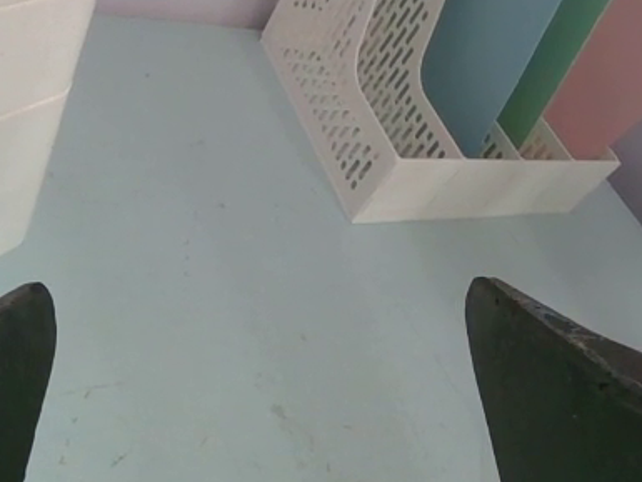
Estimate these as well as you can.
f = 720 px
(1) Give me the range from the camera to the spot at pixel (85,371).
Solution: approx. 468 millimeters
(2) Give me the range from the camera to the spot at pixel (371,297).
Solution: approx. 634 millimeters
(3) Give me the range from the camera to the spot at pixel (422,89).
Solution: approx. 748 millimeters
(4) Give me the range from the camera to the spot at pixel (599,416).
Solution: approx. 93 millimeters
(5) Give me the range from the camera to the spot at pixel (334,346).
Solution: approx. 582 millimeters
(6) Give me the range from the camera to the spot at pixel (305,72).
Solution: approx. 728 millimeters
